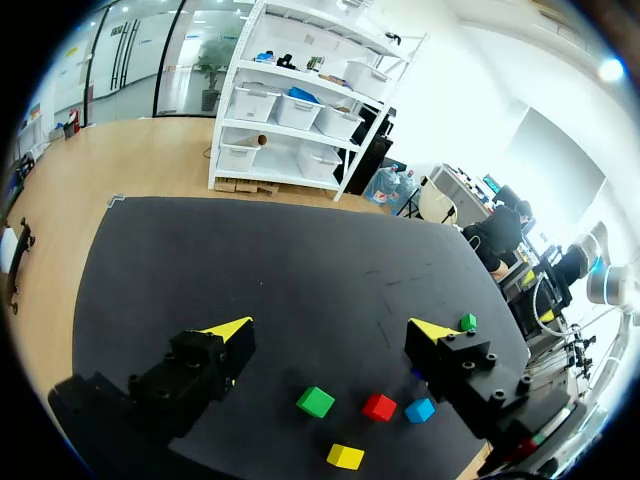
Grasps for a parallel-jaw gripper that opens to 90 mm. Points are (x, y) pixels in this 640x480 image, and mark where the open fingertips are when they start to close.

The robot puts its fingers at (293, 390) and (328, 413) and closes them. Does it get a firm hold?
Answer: Yes

